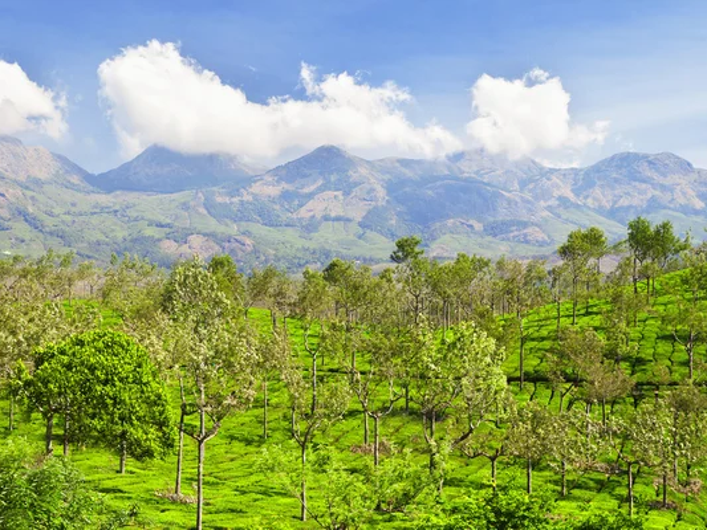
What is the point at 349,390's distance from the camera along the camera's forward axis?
73.3 m

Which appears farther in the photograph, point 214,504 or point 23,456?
point 214,504

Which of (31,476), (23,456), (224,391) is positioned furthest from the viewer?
(224,391)

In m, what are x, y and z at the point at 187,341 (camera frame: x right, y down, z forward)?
(-15.57, 7.21, 49.45)

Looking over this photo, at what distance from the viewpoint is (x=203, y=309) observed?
5735 centimetres

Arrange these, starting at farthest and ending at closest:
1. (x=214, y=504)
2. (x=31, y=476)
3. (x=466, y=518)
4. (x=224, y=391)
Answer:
(x=214, y=504), (x=224, y=391), (x=466, y=518), (x=31, y=476)

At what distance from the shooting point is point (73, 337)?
247 ft

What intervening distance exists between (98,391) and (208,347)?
83.9 feet

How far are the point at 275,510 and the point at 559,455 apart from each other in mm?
41862

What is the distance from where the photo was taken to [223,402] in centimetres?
4984

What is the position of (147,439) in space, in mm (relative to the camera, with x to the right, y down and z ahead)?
(-26320, 22412, 67526)

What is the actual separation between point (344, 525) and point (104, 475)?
4781 centimetres

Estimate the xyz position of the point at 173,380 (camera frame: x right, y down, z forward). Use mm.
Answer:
(-20328, 13144, 59383)

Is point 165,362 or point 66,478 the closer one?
point 66,478

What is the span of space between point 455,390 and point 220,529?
29.0 m

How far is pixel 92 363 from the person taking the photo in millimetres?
68595

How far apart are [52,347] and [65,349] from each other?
11.6 ft

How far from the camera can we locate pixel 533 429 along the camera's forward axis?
3062 inches

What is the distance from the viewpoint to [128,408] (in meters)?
66.8

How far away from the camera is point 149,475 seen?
3098 inches

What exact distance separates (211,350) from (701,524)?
7166cm

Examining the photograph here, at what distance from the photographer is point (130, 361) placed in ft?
233

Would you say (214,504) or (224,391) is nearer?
(224,391)
